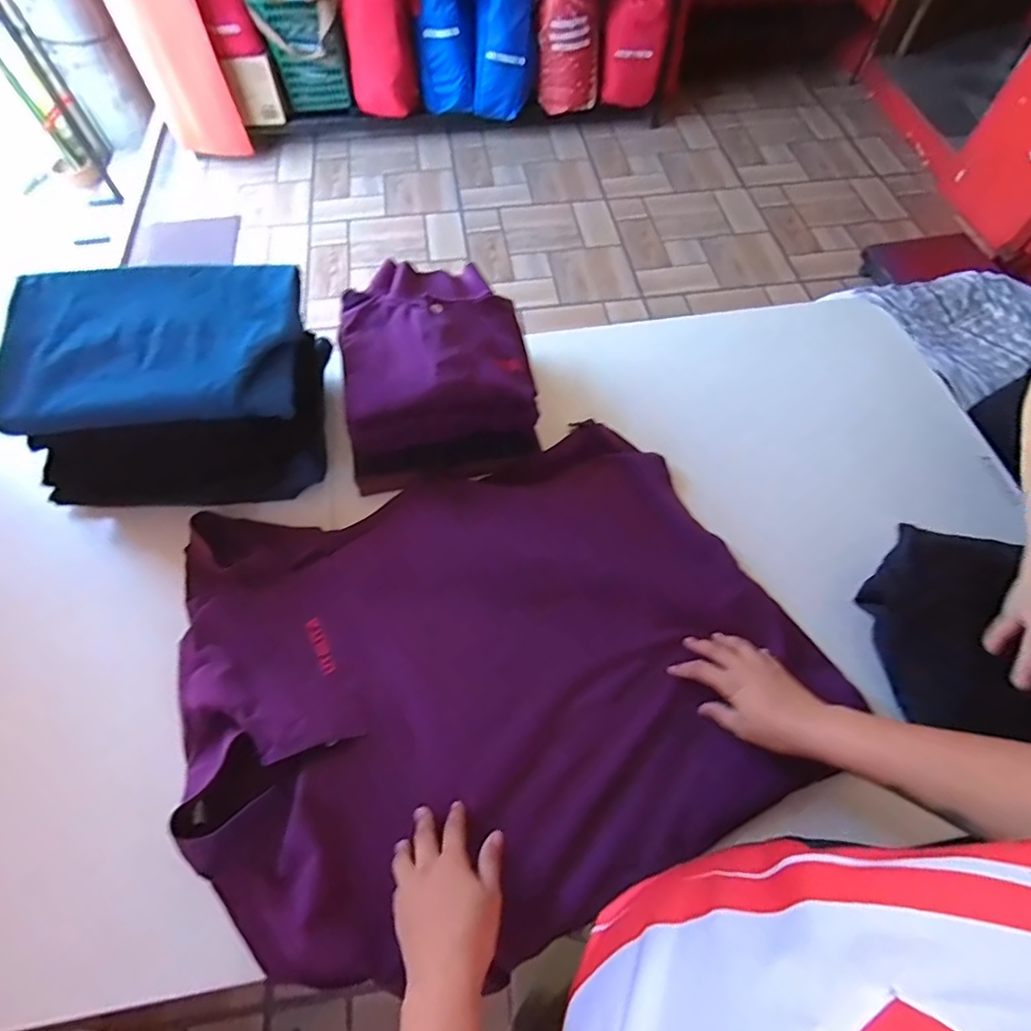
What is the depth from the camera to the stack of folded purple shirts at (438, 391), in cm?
70.6
